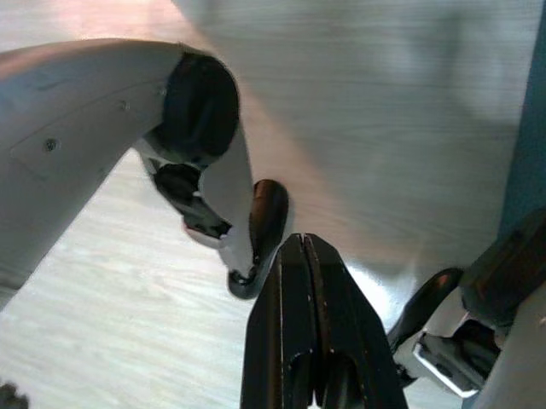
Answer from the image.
Measured in 3D, the distance from the spot at (95, 380) to the spot at (222, 272) is 14 in.
In the comparison between the spot at (286, 319) and the spot at (411, 279), the closer to the camera is the spot at (286, 319).
The spot at (222, 272) is at a depth of 23 in.
Behind the spot at (251, 319), at a greater camera distance, sits the spot at (95, 380), by 23 in.
The camera is separated from the spot at (328, 253) by 4 in.
The real-world distance between the spot at (165, 161) and the spot at (286, 319) is approximately 9 in.
